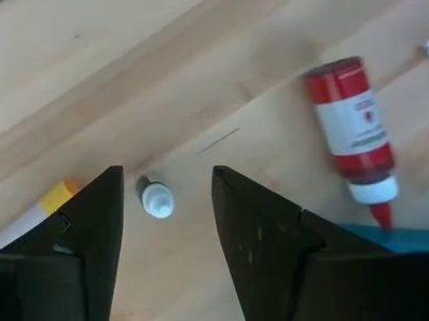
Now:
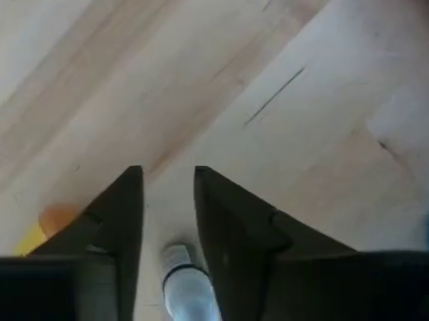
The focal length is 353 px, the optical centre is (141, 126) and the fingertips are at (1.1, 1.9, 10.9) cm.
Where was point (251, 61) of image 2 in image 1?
[213, 116]
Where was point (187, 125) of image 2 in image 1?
[163, 145]
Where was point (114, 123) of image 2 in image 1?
[118, 134]
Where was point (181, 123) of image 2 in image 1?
[160, 143]
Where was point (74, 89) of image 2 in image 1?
[97, 107]
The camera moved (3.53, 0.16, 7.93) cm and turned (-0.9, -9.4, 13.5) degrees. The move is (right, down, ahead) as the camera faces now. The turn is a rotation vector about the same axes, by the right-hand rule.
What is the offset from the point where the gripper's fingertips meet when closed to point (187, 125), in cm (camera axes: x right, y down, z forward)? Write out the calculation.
Match in image 1: (163, 145)
Lens distortion: small
With the camera's turn undone = (163, 145) rotated by (0.9, 9.4, -13.5) degrees = (225, 127)
Parallax in x = 225 - 187 = 38 px
Pixels from centre = 225 - 141 = 84 px
Depth = (focal length * move right - pixels from centre * move ahead) / parallax = (353 * 3.53 - 84 * 7.93) / 38 = (1246.09 - 666.12) / 38 = 579.97 / 38 = 15.3 cm
Right of the camera = (x - centre x) * depth / focal length = (187 - 141) * 15.3 / 353 = 2.0 cm
Down from the camera = (y - centre y) * depth / focal length = (125 - 126) * 15.3 / 353 = 0.0 cm
From the fingertips = (right, down, depth) - fingertips = (2.0, 0.0, 15.3) - (1.1, 1.9, 10.9) = (0.9, -1.9, 4.4) cm
If I closed now, would that point be between the fingertips? no
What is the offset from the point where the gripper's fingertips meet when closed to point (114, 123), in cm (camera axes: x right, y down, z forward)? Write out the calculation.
Match in image 1: (118, 134)
Lens distortion: small
With the camera's turn undone = (118, 134) rotated by (0.9, 9.4, -13.5) degrees = (177, 127)
Parallax in x = 177 - 114 = 63 px
Pixels from centre = 177 - 141 = 36 px
Depth = (focal length * move right - pixels from centre * move ahead) / parallax = (353 * 3.53 - 36 * 7.93) / 63 = (1246.09 - 285.48) / 63 = 960.61 / 63 = 15.2 cm
Right of the camera = (x - centre x) * depth / focal length = (114 - 141) * 15.2 / 353 = -1.2 cm
Down from the camera = (y - centre y) * depth / focal length = (123 - 126) * 15.2 / 353 = -0.1 cm
From the fingertips = (right, down, depth) - fingertips = (-1.2, -0.1, 15.2) - (1.1, 1.9, 10.9) = (-2.3, -2.0, 4.3) cm
If I closed now, would that point be between the fingertips? no
